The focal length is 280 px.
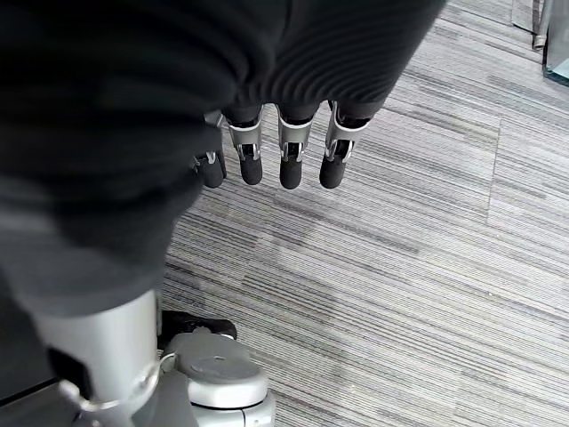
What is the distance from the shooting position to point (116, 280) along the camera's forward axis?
0.099m

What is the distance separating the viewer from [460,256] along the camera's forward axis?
1.918 ft

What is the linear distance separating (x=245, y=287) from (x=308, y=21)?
0.539m

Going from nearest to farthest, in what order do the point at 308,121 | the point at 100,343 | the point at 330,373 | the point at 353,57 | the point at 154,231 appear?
the point at 353,57 < the point at 154,231 < the point at 100,343 < the point at 308,121 < the point at 330,373

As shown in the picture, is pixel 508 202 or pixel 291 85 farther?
pixel 508 202

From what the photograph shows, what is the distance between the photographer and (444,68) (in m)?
0.730

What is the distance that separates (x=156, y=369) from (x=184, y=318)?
383 mm

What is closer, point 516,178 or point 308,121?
point 308,121

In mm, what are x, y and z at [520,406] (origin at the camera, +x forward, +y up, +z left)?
(510, -329, -460)

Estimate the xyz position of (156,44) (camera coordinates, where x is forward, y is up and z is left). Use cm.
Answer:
(4.9, 3.2, 2.0)

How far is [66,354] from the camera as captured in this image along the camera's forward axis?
0.401 feet

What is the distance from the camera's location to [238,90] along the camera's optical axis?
0.243 feet

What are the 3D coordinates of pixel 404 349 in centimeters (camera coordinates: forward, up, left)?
(53.1, -22.9, -25.0)

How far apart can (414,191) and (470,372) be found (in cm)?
36.7

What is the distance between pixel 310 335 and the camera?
1.779 ft

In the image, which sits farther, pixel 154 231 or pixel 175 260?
pixel 175 260

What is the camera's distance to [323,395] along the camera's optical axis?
515 mm

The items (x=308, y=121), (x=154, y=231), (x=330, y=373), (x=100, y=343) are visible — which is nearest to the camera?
(x=154, y=231)

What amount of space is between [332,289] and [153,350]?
0.453 m

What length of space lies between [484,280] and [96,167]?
0.706 meters

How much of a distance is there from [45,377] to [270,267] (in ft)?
1.391

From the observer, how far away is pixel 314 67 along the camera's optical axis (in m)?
0.065

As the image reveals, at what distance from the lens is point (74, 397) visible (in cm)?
14.3
